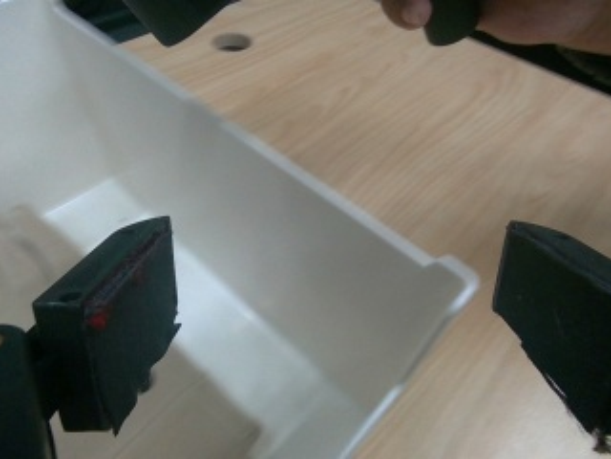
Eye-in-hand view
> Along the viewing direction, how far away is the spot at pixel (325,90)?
46.1 cm
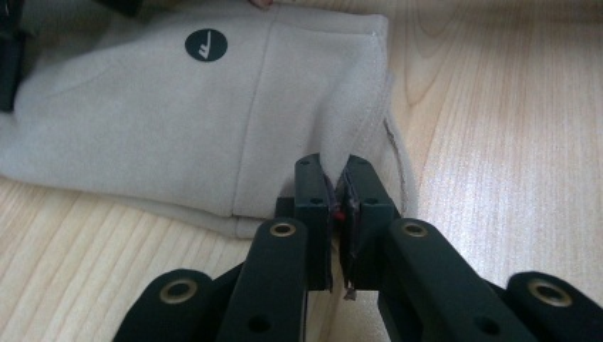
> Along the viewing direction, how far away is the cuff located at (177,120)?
12.2 cm
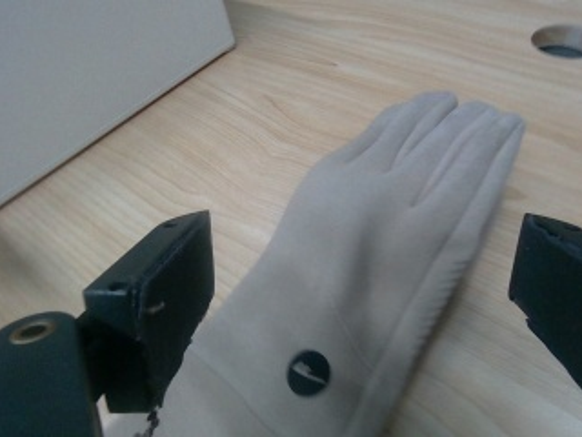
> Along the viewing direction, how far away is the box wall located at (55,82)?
25.7 cm
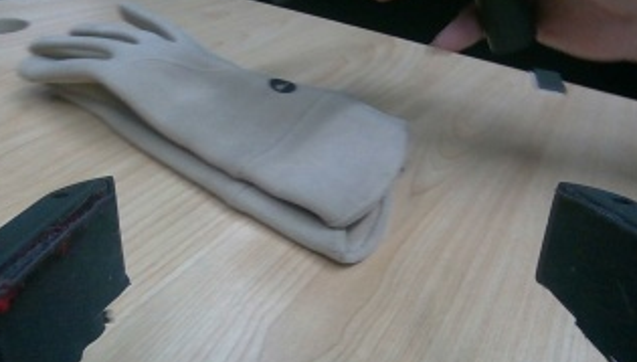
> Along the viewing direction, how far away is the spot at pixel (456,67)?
38.9 cm
